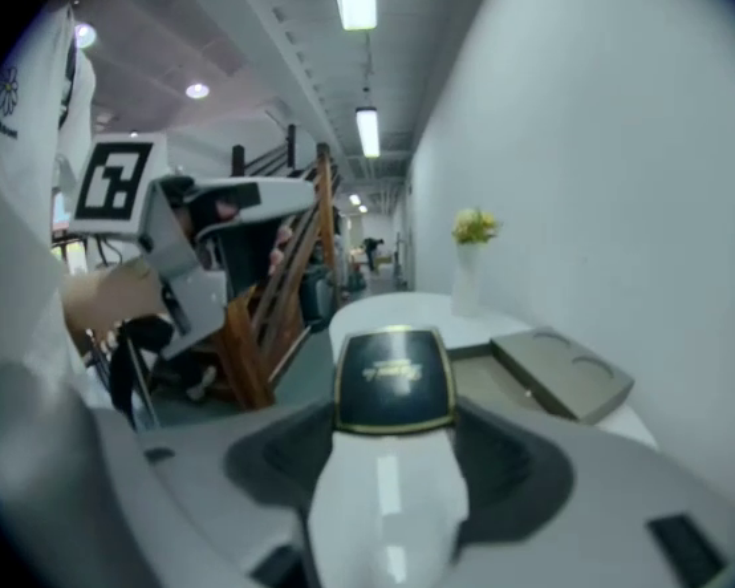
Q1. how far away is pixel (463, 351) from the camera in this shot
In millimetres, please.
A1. 376

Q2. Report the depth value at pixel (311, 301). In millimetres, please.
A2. 2287

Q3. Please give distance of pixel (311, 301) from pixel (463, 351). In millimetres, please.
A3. 2094

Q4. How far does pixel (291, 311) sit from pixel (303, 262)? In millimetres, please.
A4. 605

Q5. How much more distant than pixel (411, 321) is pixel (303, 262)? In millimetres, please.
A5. 1609

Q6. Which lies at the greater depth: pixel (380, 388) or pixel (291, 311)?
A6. pixel (291, 311)

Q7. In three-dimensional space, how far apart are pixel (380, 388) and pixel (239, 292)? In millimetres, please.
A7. 162

